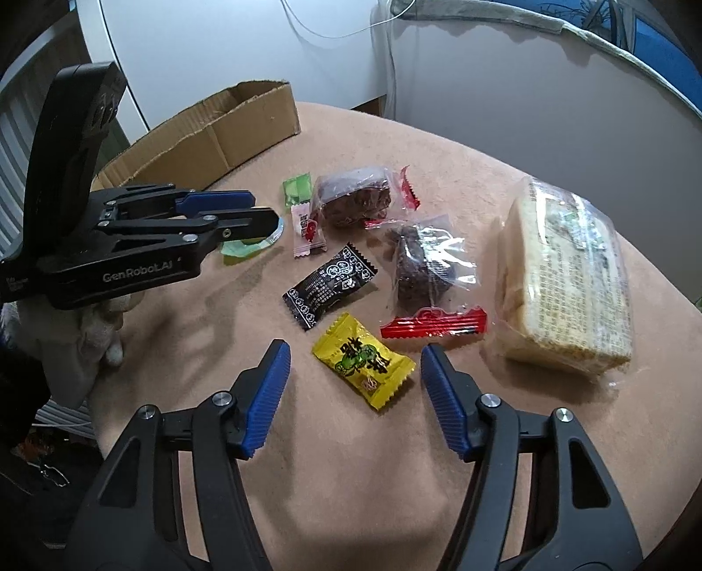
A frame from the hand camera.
the spot at (155, 159) depth (from camera): 17.6 cm
distant one of the spot at (170, 366), the spot at (155, 140): The spot at (155, 140)
the spot at (534, 402) depth: 10.4 cm
foreground pick, the spot at (461, 293) vs the spot at (232, 127): The spot at (461, 293)
sensor-to-spot at (226, 61) distance: 32.9 cm
